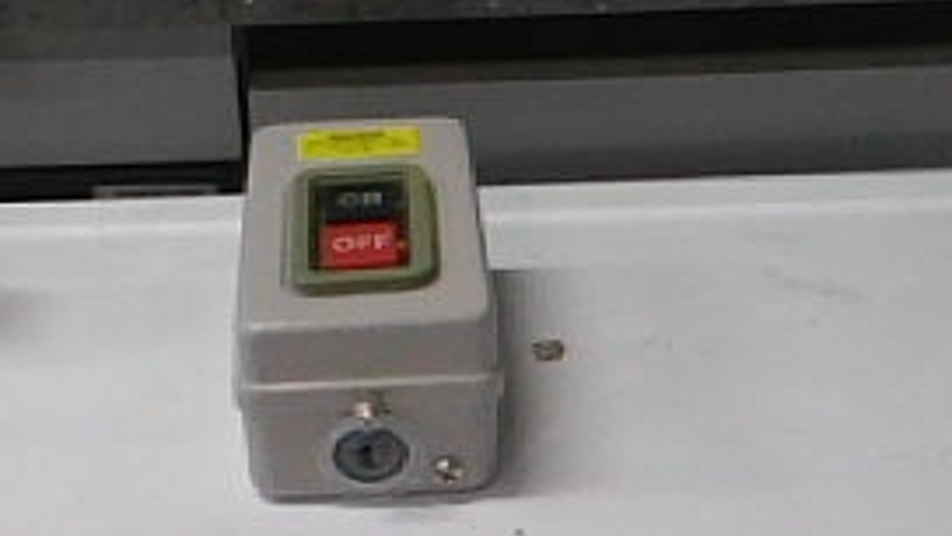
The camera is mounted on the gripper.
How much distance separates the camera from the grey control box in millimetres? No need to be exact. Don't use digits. three hundred seventy-three millimetres
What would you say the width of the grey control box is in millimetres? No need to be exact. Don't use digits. fifty-five millimetres
